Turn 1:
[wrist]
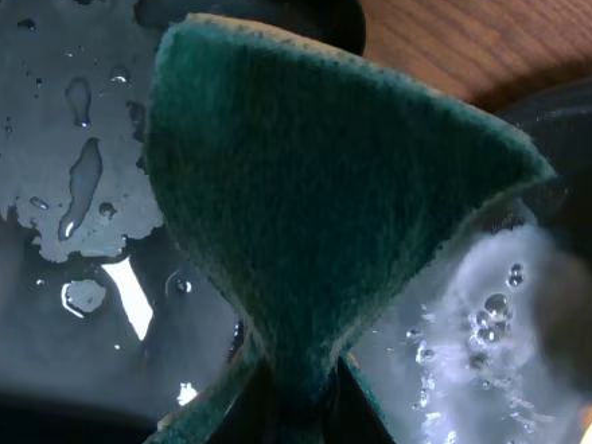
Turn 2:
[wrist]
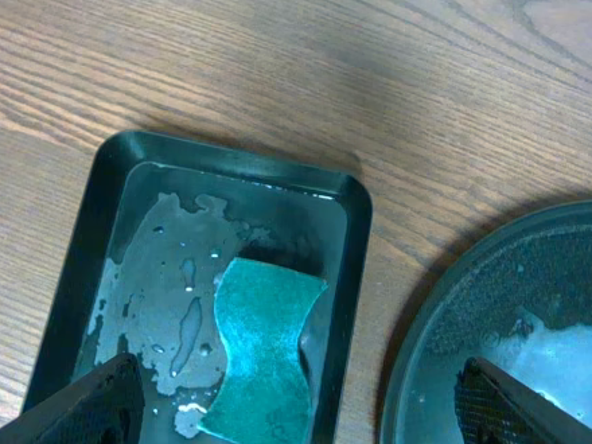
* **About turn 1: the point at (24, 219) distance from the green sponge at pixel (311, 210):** 0.20 m.
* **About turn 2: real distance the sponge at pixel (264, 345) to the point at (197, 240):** 0.09 m.
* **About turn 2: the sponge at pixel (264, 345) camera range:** 0.28 m.
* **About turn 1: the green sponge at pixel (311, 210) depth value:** 0.08 m.
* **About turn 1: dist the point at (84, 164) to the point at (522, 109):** 0.24 m.
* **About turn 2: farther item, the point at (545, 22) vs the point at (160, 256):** The point at (545, 22).
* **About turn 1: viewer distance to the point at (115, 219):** 0.23 m.
